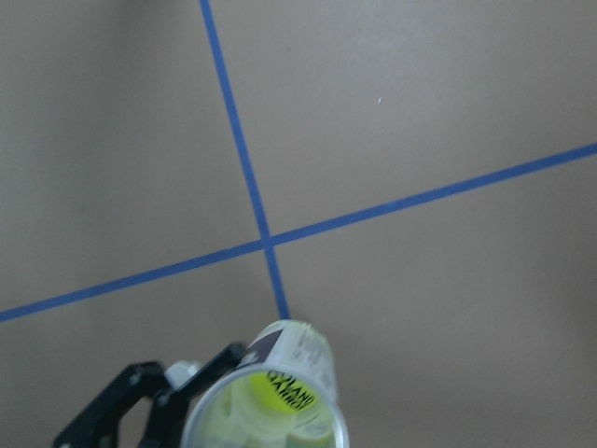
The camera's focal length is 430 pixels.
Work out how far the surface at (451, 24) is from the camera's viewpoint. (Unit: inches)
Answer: It's roughly 17.2 in from the lens.
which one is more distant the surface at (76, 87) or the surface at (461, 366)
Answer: The surface at (76, 87).
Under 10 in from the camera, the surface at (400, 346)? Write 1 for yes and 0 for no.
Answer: 0
